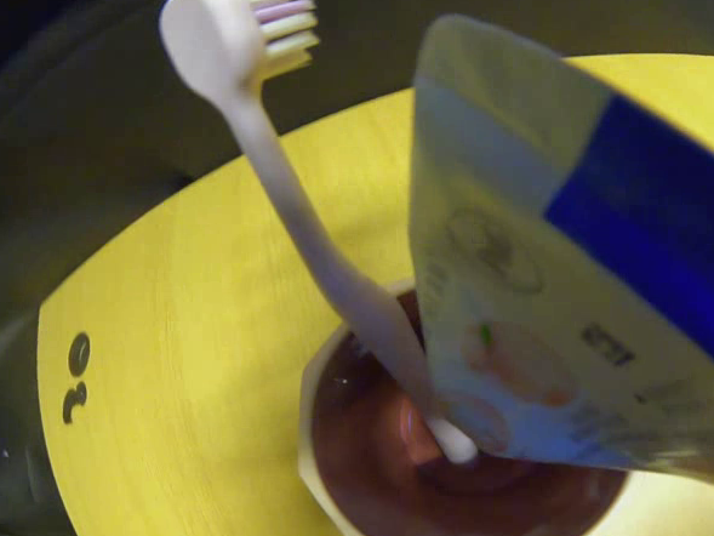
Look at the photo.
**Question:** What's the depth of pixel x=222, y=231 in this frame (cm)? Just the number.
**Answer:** 36.2

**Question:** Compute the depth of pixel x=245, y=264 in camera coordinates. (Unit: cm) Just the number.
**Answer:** 32.9

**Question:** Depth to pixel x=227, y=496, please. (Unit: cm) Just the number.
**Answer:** 23.6

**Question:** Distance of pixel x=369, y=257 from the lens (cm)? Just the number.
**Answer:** 29.0

